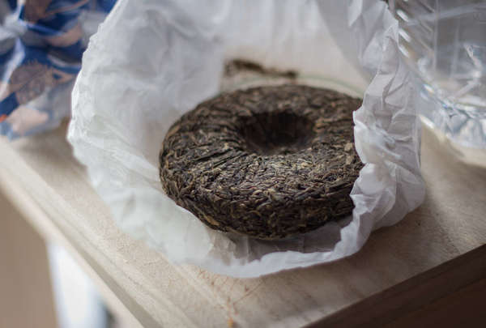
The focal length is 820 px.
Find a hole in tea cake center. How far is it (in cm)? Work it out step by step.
Location: (277, 133)
Endpoints: (242, 134), (313, 133)
Span in the image = √((313 − 242)² + (134 − 133)²) = 71 px
True span ≈ 6.7 cm
Depth = focal length × true span ÷ span in the image = 820 × 6.7 ÷ 71 = 77.4 cm
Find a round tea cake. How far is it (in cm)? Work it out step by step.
Location: (265, 159)
Endpoints: (161, 171), (354, 150)
Span in the image = √((354 − 161)² + (171 − 150)²) = 194 px
True span ≈ 16.4 cm
Depth = focal length × true span ÷ span in the image = 820 × 16.4 ÷ 194 = 69.3 cm
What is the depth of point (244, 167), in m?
0.690
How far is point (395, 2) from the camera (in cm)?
74.8
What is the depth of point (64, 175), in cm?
77.8
